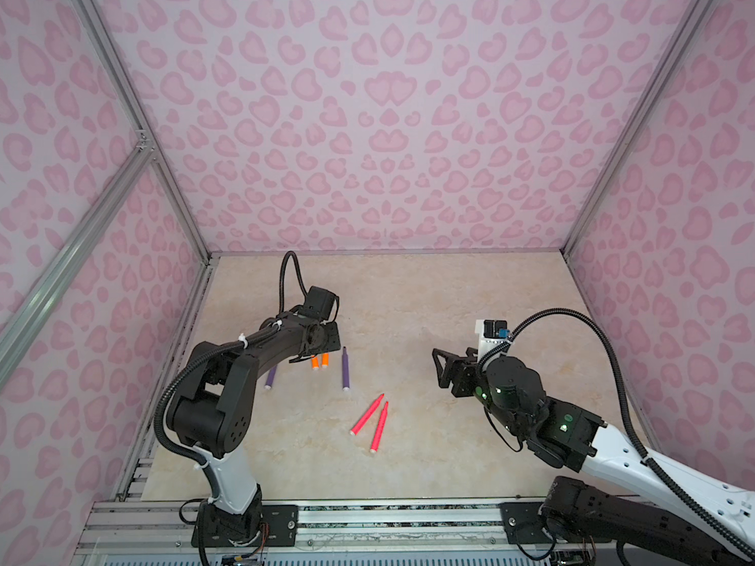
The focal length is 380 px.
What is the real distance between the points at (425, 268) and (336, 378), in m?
0.45
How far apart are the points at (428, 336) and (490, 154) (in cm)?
51.4
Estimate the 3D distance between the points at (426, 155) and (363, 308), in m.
0.45
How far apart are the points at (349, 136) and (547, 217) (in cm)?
65.5
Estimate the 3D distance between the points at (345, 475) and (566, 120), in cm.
98.0
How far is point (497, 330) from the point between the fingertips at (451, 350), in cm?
13.9
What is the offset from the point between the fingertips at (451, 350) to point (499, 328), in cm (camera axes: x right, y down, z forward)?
5.6, -5.6, -11.6
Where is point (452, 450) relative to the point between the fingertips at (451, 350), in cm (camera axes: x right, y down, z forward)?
2.2, 23.7, 8.8
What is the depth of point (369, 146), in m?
1.00
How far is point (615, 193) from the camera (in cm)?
103.8
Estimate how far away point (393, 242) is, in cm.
124.4
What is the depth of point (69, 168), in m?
0.73
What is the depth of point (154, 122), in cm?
93.1
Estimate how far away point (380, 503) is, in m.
0.78
